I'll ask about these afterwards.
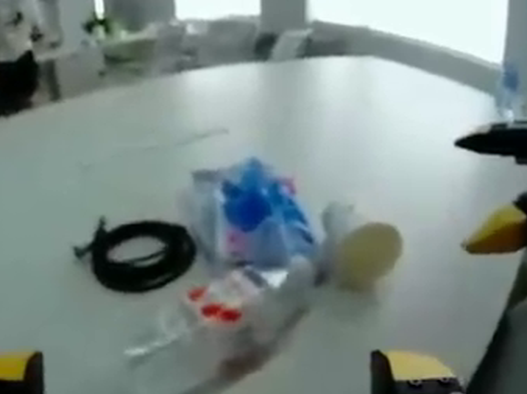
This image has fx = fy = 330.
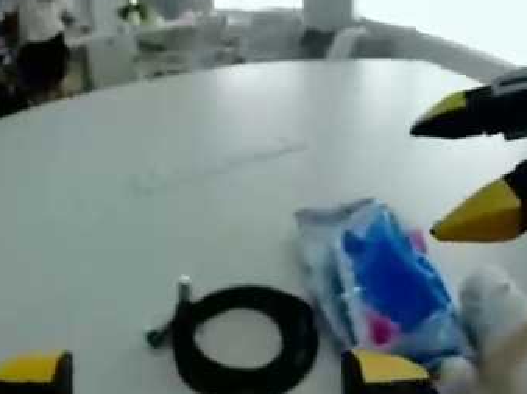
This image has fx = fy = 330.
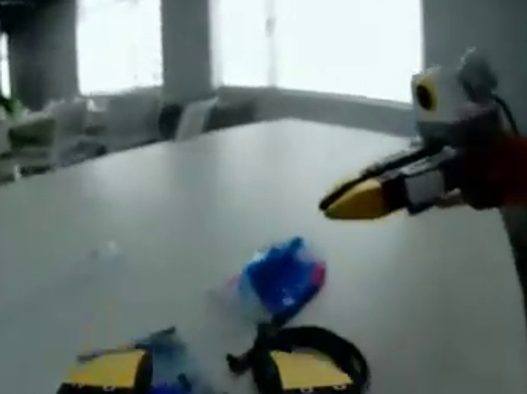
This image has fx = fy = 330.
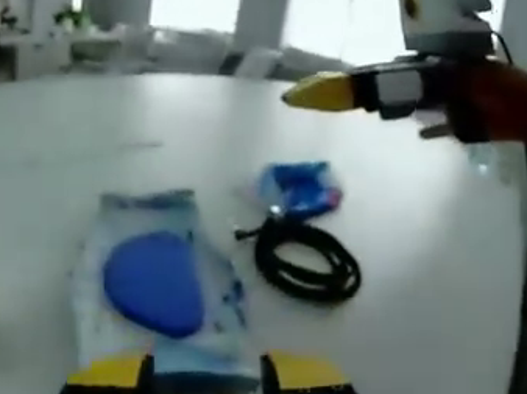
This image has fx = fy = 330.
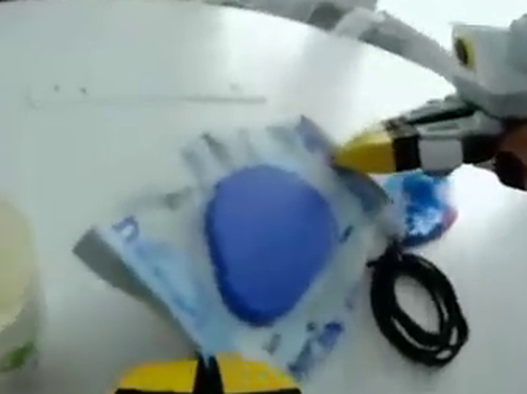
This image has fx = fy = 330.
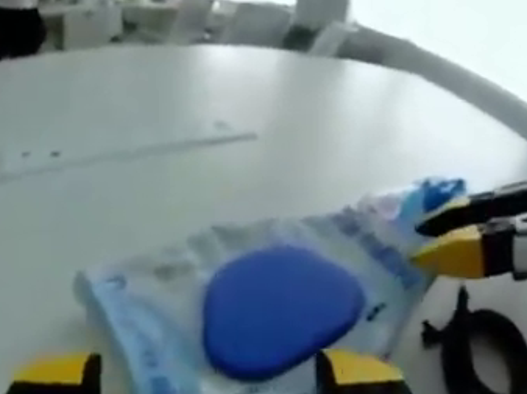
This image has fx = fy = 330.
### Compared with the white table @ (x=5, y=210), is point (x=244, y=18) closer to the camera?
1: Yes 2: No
2

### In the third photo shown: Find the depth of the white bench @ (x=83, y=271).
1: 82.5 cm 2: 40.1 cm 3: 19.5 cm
2

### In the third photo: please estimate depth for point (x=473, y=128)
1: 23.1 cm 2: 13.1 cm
1

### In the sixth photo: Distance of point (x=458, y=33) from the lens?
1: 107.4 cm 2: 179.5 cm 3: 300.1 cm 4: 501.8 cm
2

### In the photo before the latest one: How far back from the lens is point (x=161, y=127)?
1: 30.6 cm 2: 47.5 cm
1

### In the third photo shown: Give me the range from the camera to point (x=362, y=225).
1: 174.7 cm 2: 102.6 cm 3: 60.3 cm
3

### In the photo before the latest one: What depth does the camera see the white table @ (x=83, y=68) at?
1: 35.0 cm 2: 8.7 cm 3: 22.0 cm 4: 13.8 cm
1

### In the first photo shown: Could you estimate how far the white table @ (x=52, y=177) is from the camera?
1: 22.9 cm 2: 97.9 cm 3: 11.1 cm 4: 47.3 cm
4

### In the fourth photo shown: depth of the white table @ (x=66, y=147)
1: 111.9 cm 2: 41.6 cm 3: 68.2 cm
2

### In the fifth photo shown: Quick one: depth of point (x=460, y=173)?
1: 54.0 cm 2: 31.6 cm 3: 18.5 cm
1

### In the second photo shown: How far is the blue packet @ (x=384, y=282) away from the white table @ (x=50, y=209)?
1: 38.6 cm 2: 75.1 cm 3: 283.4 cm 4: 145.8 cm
1

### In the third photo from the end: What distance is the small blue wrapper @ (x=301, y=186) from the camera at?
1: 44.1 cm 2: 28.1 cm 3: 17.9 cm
1

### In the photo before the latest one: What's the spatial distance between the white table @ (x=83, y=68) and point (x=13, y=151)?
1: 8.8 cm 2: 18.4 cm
2

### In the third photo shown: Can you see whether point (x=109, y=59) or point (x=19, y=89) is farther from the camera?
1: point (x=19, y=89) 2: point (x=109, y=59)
1

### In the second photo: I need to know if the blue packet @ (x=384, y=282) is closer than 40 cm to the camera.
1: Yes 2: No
1

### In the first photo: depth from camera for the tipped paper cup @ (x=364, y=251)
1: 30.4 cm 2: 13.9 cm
1

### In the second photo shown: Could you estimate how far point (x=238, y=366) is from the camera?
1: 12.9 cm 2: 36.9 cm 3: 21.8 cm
3

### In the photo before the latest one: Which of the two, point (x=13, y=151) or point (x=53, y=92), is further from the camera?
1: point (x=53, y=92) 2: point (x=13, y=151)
1

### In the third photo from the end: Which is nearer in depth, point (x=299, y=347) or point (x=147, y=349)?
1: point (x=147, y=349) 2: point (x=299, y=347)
1

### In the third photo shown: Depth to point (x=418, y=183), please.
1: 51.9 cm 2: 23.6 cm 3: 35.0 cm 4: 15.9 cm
2

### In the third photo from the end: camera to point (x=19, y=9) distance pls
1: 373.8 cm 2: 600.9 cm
1

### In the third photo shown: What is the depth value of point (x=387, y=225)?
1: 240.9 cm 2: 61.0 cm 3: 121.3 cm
2

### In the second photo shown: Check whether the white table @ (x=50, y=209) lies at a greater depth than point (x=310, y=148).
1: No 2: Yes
1

